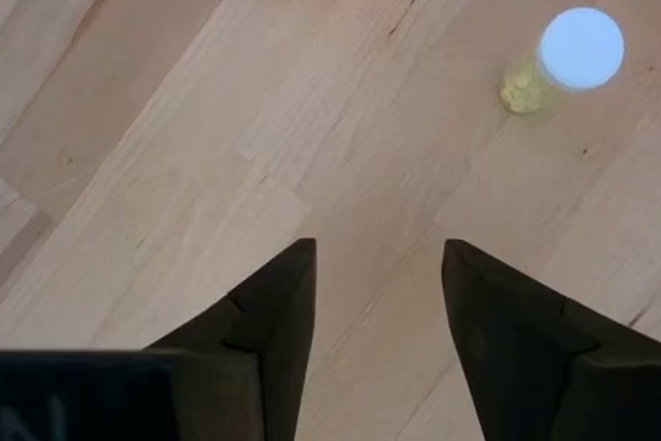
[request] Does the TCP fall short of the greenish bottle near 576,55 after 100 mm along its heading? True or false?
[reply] False.
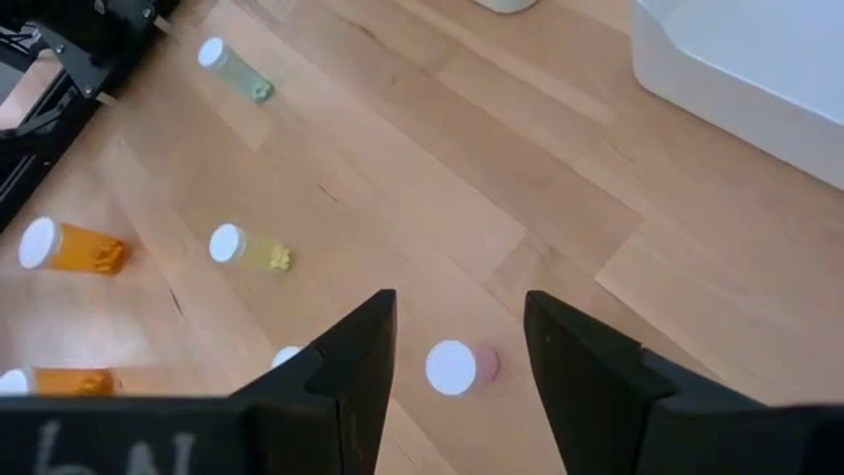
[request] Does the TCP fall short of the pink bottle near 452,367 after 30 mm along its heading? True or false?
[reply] True.
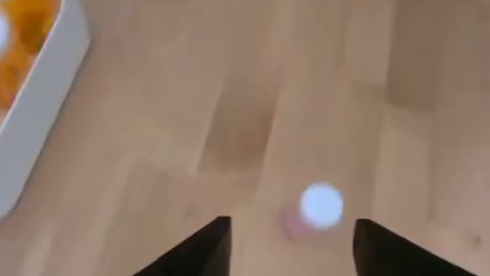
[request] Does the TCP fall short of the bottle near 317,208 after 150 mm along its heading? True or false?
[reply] False.
